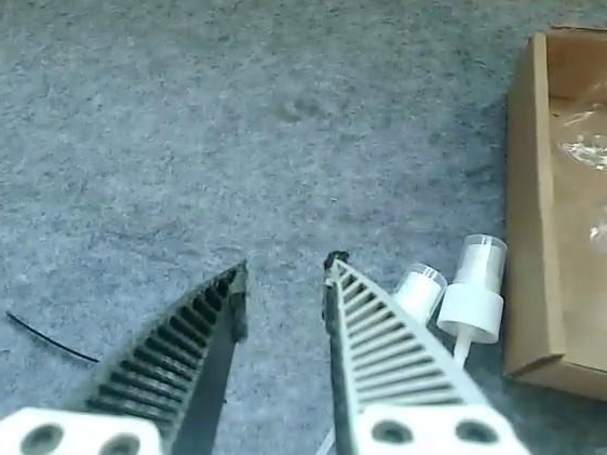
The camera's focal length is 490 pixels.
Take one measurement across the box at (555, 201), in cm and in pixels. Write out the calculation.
Real size: about 15.9 cm
Opposite edges: (555, 26), (555, 388)
Apparent size = 388 - 26 = 362 px
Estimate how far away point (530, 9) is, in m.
0.287
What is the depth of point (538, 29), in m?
0.279
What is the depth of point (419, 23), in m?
0.289
